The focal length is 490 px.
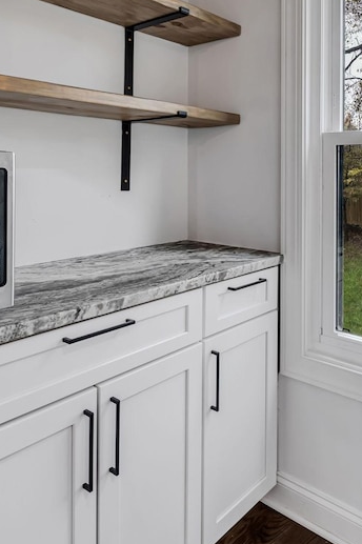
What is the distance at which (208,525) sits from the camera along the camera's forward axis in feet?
5.35

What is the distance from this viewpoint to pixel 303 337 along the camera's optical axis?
5.78 ft

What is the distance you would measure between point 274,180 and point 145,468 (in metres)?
1.01

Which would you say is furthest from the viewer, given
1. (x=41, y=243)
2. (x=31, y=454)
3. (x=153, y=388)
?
(x=41, y=243)

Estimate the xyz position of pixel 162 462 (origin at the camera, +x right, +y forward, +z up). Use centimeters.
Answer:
(-4, 144, -50)

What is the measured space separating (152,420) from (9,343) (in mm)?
494

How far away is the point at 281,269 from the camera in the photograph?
1782 millimetres

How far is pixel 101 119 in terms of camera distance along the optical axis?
5.61ft

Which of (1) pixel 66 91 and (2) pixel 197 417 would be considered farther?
(2) pixel 197 417

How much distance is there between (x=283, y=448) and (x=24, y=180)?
1315 mm

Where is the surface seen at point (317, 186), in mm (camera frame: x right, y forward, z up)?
(480, 1667, 301)

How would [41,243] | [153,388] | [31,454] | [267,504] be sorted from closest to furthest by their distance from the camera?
1. [31,454]
2. [153,388]
3. [41,243]
4. [267,504]

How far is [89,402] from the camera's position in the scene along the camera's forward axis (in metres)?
1.22

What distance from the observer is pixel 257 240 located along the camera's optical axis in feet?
6.10

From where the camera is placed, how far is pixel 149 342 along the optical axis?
4.40 feet

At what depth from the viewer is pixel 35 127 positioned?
1553 mm

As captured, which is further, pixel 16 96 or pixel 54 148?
pixel 54 148

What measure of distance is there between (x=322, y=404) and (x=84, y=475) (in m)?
0.88

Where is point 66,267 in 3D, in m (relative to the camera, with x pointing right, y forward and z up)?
(-0.35, 1.58, 0.02)

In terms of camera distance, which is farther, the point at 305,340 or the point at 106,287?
the point at 305,340

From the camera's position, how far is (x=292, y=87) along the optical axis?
162 centimetres

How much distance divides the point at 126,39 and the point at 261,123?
0.58 meters

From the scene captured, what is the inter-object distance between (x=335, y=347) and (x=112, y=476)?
83cm
